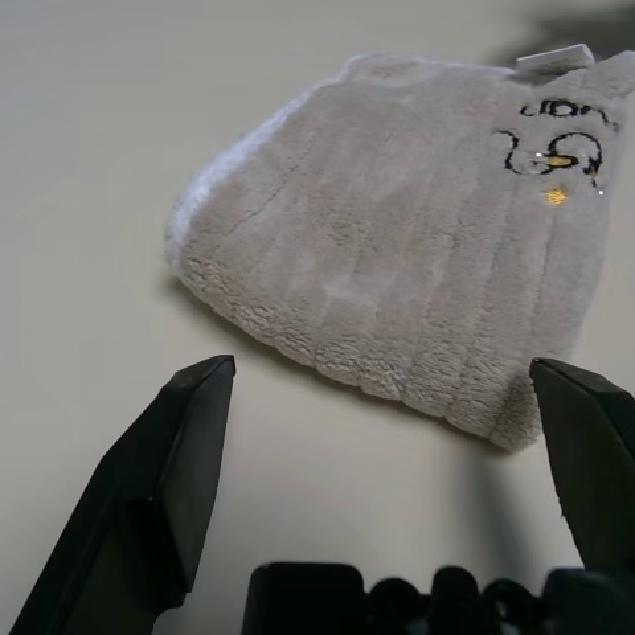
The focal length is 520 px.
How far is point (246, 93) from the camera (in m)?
0.29
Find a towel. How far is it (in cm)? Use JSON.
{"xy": [402, 232], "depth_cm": 15.8}
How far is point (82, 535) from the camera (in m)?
0.07
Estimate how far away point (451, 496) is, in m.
0.14
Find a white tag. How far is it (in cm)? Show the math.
Position in the image: (561, 60)
Edge pixels: (518, 70), (592, 53)
Size in pixels = √((592 − 518)² + (70 − 53)²) = 76 px
True size ≈ 2.8 cm
Distance from the camera = focal length × true size / size in pixels = 520 × 2.8 / 76 = 19.2 cm
